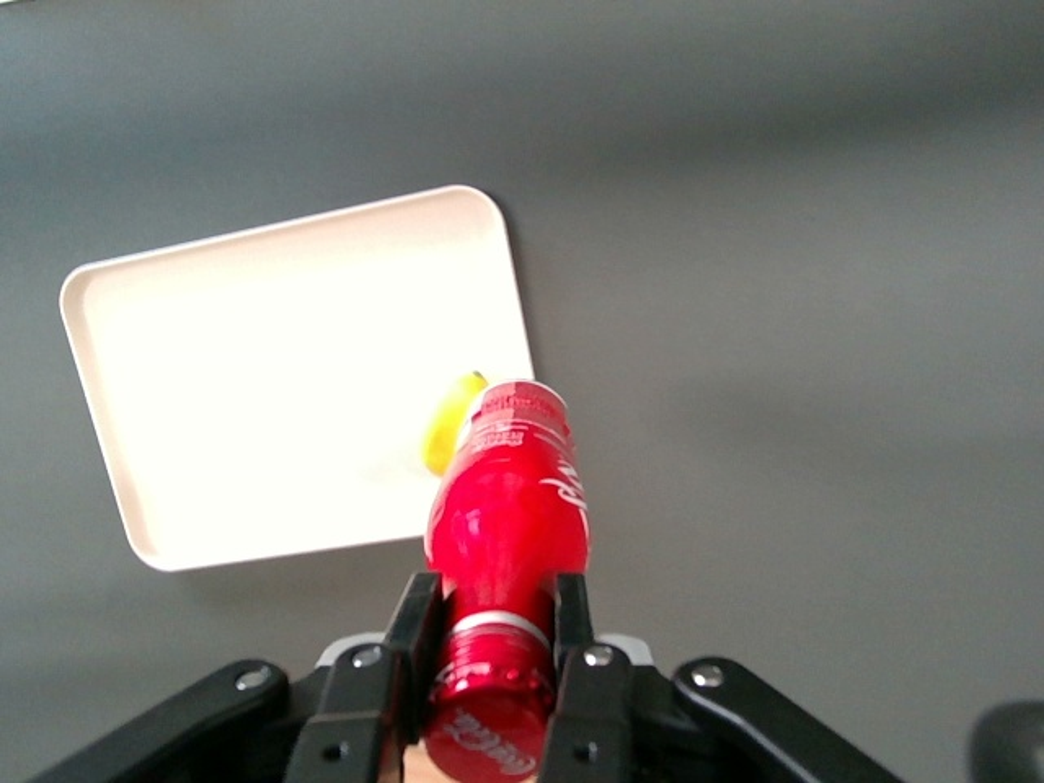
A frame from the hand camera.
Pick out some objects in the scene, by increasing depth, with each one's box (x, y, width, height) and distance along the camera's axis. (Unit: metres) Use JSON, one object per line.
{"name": "yellow fruit", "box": [421, 372, 67, 104], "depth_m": 0.468}
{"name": "white rectangular tray", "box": [60, 186, 472, 385], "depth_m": 0.505}

